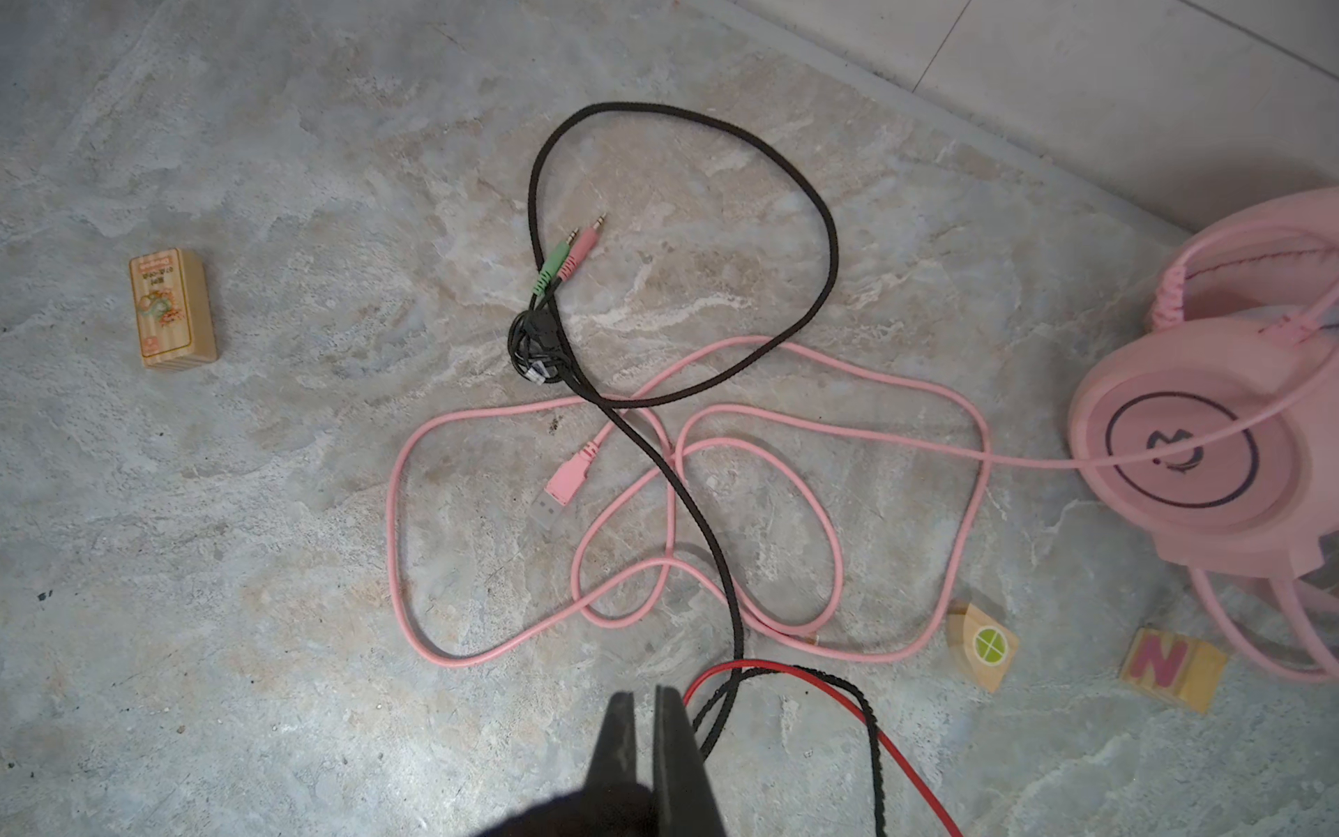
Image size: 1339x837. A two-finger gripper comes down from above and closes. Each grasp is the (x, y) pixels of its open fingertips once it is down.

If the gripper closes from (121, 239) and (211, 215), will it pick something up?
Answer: No

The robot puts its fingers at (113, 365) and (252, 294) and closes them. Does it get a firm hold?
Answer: Yes

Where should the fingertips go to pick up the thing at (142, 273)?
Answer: [[135, 329], [227, 303]]

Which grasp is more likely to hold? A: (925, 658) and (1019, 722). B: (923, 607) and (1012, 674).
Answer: B

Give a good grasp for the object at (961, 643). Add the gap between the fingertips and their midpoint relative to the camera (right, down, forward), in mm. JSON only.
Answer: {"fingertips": [[914, 635], [1032, 651]], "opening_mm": 64, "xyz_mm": [176, 96, 251]}

